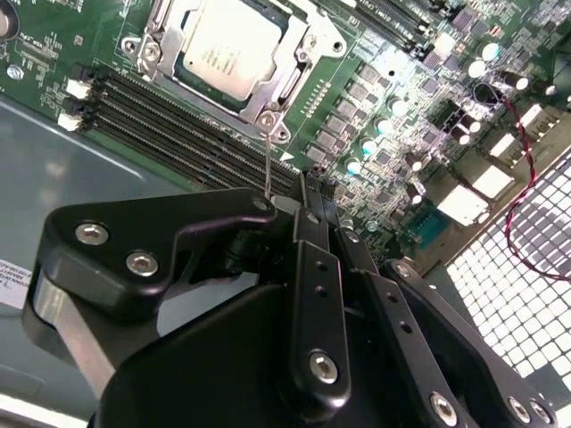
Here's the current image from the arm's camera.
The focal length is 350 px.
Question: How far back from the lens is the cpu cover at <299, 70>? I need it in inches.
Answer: Maybe 7.2 in.

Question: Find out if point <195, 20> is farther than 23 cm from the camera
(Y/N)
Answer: N

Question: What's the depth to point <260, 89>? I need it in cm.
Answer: Close to 18.7 cm.

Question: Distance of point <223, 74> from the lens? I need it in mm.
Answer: Around 184 mm.

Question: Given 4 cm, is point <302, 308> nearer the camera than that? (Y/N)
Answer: N

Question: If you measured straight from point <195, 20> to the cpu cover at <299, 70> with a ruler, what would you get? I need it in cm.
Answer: Roughly 5.7 cm.

